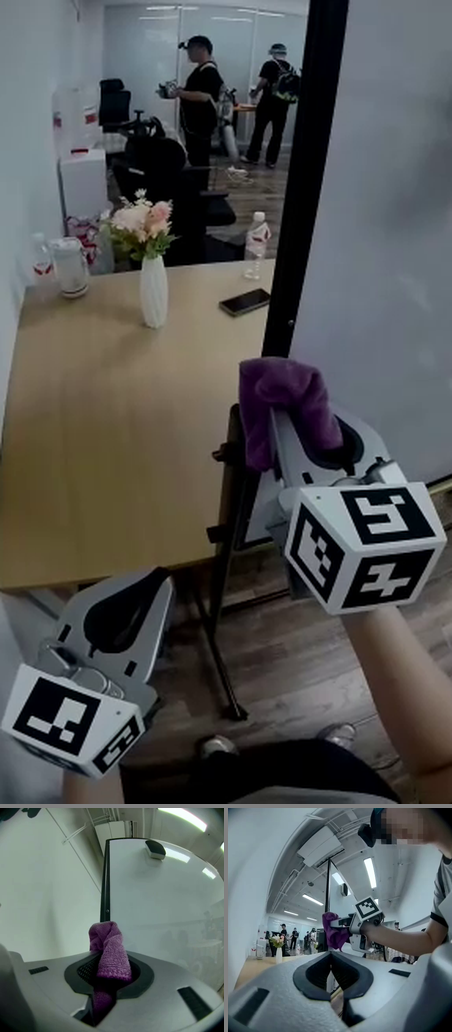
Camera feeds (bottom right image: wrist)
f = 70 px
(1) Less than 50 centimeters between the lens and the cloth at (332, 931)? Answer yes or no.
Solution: Yes.
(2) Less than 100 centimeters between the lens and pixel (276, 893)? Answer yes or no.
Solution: No.
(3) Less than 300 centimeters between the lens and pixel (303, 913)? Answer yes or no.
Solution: No.
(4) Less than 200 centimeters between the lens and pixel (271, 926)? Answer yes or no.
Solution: No.
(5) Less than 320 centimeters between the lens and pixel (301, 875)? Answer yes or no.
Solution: Yes.
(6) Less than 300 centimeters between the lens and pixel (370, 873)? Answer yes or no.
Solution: Yes.
